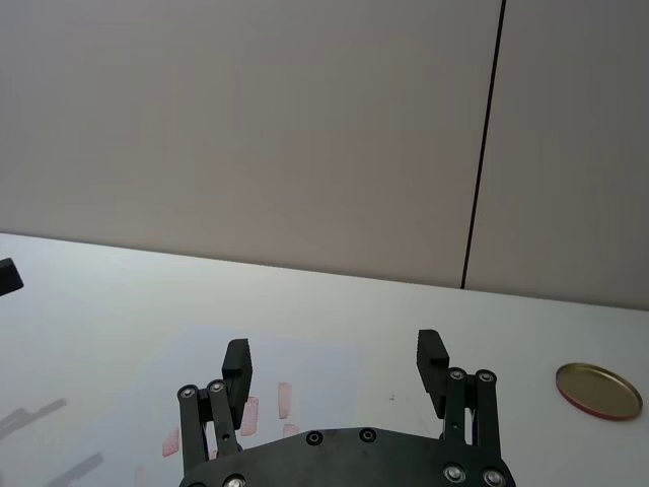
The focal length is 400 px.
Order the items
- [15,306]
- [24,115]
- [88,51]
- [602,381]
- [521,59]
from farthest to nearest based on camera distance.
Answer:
[24,115] → [88,51] → [15,306] → [521,59] → [602,381]

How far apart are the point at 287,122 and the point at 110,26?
259mm

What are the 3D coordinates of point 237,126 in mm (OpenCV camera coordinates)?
(-109, -152, 515)

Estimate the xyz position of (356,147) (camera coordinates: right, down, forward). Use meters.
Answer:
(0.042, -0.117, 0.488)

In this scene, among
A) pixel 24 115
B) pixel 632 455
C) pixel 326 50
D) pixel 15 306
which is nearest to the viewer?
pixel 632 455

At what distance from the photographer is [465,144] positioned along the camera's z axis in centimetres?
45.5

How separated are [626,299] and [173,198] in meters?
0.610

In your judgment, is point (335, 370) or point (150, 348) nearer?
point (335, 370)

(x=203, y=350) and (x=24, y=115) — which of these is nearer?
(x=203, y=350)

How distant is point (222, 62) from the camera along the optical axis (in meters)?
0.487

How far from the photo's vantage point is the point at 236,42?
47.3cm

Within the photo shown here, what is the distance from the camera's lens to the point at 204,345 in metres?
0.427

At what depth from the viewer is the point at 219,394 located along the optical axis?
0.138 meters

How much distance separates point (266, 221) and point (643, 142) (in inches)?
17.50

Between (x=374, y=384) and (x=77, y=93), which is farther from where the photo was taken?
(x=77, y=93)

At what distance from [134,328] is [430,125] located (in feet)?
1.341

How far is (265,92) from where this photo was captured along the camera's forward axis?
19.26 inches

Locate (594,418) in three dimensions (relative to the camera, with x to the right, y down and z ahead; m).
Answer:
(0.231, 0.148, 0.335)

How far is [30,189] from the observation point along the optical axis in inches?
25.54

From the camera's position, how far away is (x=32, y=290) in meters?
0.520

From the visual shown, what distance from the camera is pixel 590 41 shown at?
38.7 centimetres

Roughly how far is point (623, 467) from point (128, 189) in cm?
64.9

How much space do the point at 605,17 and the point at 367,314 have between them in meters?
0.382
